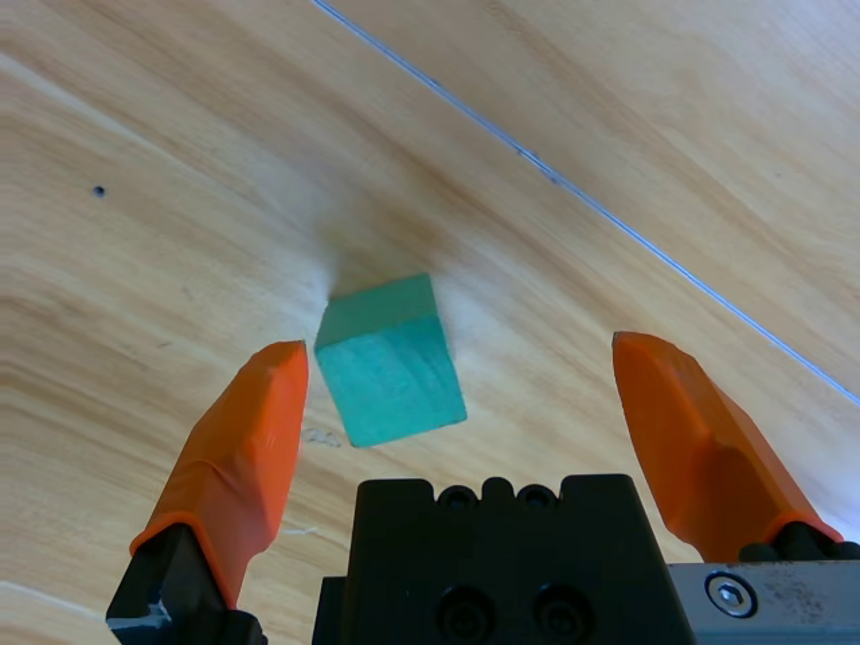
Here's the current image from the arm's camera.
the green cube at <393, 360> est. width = 1.6 inches
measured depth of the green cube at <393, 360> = 6.5 inches
